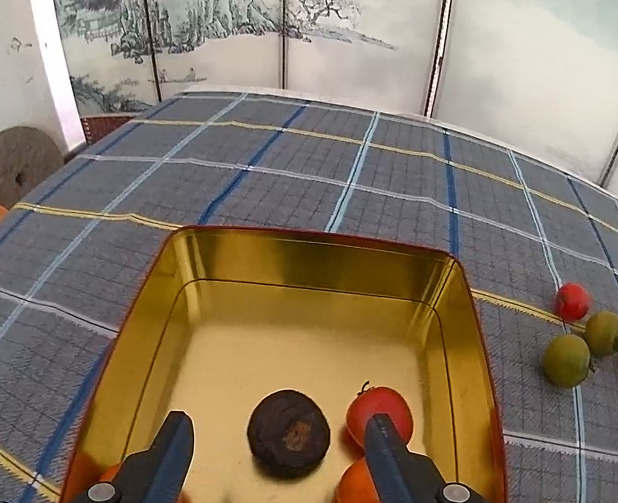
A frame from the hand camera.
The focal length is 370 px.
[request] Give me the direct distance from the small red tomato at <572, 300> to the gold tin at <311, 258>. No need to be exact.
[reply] 207 millimetres
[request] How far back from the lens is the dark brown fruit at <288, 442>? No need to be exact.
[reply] 146 millimetres
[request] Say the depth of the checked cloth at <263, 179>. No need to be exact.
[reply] 354 millimetres
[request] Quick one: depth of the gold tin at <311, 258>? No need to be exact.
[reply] 225 millimetres
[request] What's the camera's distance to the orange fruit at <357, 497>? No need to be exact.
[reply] 129 millimetres
